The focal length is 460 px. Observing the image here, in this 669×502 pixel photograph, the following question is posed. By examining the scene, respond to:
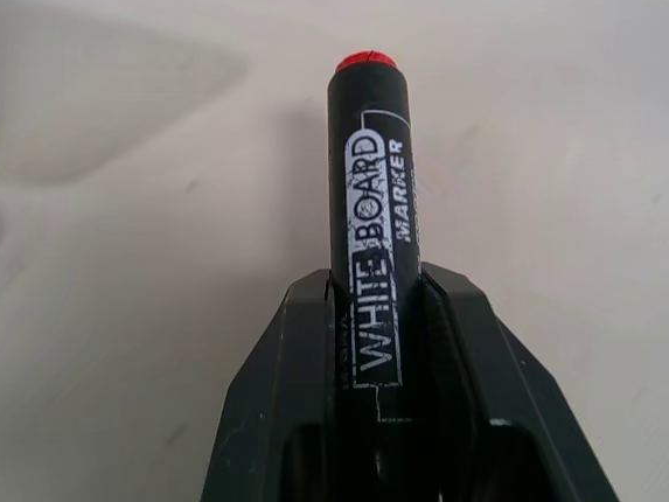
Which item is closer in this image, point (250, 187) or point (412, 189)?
point (412, 189)

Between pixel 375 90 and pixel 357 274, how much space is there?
40mm

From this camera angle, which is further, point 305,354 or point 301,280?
point 301,280

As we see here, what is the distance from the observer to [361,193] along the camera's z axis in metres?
0.087

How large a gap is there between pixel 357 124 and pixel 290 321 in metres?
0.045

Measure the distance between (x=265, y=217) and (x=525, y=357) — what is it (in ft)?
0.234

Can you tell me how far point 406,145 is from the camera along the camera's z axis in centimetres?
9.3

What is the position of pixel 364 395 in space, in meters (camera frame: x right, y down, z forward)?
(0.005, 0.022, 0.072)

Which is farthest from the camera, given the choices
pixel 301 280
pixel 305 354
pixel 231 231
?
pixel 231 231

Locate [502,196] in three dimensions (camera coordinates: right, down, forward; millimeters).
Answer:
(44, -14, 121)

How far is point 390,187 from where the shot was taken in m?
0.087

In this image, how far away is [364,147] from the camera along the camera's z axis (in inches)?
3.56

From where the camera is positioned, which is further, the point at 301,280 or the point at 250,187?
the point at 250,187

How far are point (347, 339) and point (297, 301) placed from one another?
1.1 centimetres

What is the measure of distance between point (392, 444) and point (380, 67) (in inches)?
2.91

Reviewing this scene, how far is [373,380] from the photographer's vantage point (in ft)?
0.237

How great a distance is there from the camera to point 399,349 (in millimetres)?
74

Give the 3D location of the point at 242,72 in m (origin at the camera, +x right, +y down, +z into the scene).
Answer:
(-0.028, -0.053, 0.137)

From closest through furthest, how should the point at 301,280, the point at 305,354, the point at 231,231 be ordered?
the point at 305,354
the point at 301,280
the point at 231,231

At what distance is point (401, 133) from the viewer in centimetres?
9.3

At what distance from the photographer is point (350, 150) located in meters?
0.091

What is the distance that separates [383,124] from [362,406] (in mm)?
54

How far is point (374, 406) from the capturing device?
0.071 m
